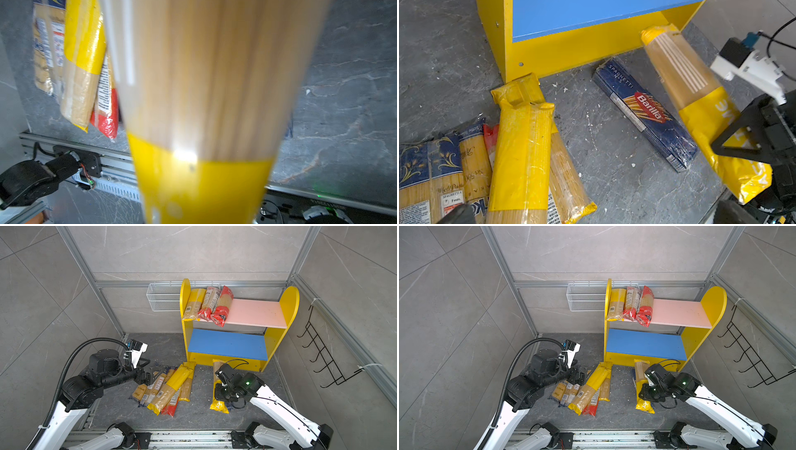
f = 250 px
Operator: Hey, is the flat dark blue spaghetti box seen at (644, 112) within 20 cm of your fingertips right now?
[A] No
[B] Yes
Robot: A
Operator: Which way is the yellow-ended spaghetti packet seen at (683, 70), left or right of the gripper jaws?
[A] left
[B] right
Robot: B
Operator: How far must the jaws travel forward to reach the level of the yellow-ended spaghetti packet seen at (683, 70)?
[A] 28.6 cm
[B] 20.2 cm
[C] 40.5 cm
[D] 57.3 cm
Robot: A
